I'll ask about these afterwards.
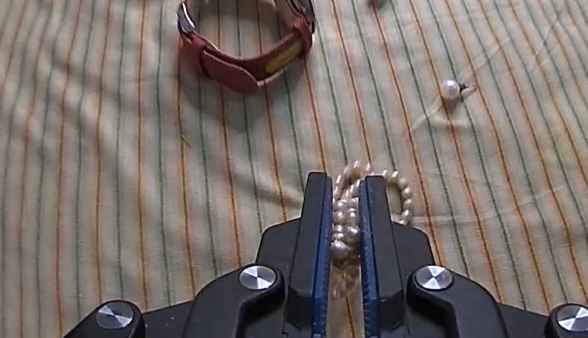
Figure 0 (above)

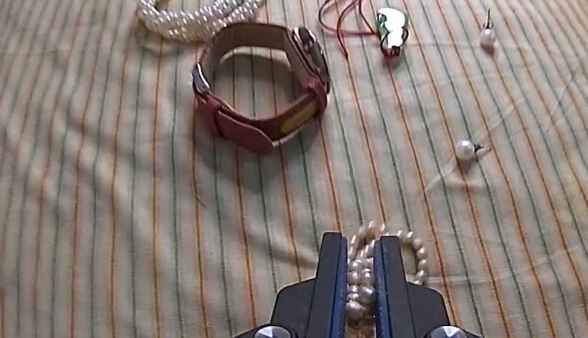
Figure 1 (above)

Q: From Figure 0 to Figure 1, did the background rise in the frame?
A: No.
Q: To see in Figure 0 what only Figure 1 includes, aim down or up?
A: Up.
